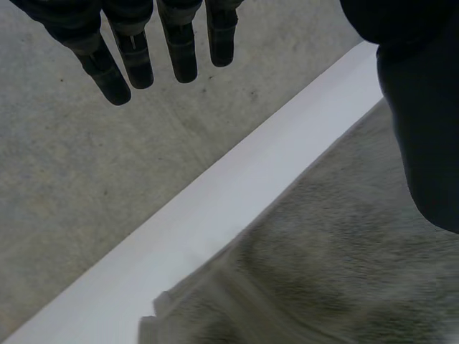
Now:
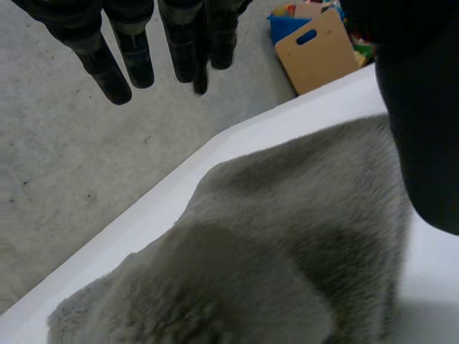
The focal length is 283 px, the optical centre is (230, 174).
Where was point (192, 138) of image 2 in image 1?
[334, 47]
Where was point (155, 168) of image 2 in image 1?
[302, 73]
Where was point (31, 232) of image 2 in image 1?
[215, 117]
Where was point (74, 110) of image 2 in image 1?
[242, 14]
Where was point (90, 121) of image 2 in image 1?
[253, 25]
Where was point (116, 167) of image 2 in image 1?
[272, 70]
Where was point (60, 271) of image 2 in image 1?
[240, 148]
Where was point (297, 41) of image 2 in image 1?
out of view
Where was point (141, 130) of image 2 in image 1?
[292, 36]
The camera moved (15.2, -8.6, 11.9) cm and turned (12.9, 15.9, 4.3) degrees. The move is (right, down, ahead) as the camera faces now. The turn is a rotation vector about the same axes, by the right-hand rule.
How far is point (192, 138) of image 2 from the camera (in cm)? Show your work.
In image 1: (334, 47)
Lens distortion: small
With the camera's turn undone = (334, 47) rotated by (-12.9, -15.9, -4.3) degrees = (241, 119)
Parallax in x = 241 - 192 = 49 px
Pixels from centre = 241 - 230 = 11 px
Depth = (focal length * move right - pixels from centre * move ahead) / parallax = (283 * 15.2 - 11 * 11.9) / 49 = (4301.6 - 130.9) / 49 = 4170.7 / 49 = 85.1 cm
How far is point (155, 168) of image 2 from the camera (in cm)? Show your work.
In image 1: (302, 73)
Lens distortion: small
With the camera's turn undone = (302, 73) rotated by (-12.9, -15.9, -4.3) degrees = (215, 141)
Parallax in x = 215 - 155 = 60 px
Pixels from centre = 215 - 230 = -15 px
Depth = (focal length * move right - pixels from centre * move ahead) / parallax = (283 * 15.2 - (-15) * 11.9) / 60 = (4301.6 - (-178.5)) / 60 = 4480.1 / 60 = 74.7 cm
